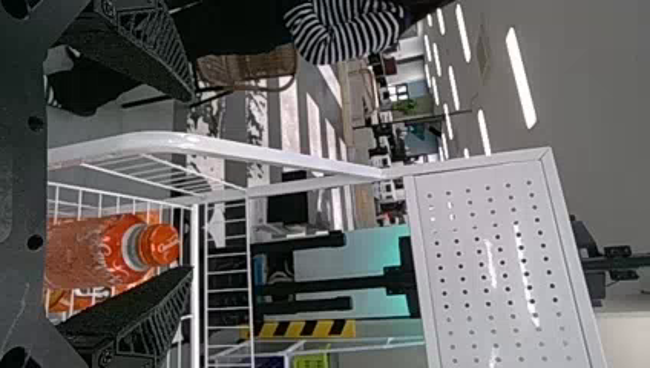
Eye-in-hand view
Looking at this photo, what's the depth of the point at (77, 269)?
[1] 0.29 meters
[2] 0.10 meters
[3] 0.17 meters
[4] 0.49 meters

1

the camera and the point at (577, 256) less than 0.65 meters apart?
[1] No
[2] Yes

2

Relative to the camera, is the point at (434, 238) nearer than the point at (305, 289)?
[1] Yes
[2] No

1

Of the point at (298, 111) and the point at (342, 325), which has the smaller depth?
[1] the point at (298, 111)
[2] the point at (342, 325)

2

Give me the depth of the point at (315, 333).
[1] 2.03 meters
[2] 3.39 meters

1

